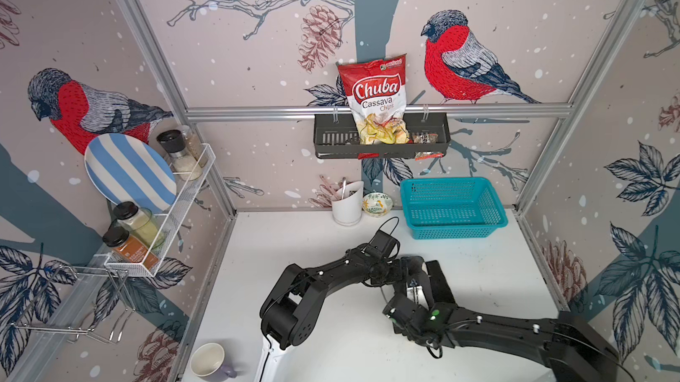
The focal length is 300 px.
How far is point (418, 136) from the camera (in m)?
0.934
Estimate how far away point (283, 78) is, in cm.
89.4
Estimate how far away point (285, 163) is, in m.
1.131
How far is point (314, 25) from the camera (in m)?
0.806
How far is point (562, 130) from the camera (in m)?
0.982
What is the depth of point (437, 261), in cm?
105.8
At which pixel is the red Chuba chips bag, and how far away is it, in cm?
(375, 87), 80.7 cm
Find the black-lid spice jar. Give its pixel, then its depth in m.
(172, 143), 0.799 m
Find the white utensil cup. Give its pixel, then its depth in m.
(347, 211), 1.130 m
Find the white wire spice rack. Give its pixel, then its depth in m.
(142, 250), 0.644 m
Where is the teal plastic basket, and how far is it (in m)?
(434, 207), 1.237 m
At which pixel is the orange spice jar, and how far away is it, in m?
(126, 247), 0.616 m
